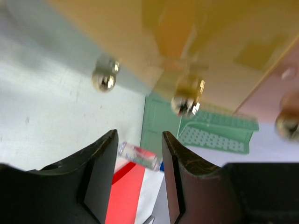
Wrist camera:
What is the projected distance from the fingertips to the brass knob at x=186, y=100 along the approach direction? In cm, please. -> Close to 1.1 centimeters.
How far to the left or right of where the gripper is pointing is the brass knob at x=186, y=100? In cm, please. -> 3.5 centimeters right.
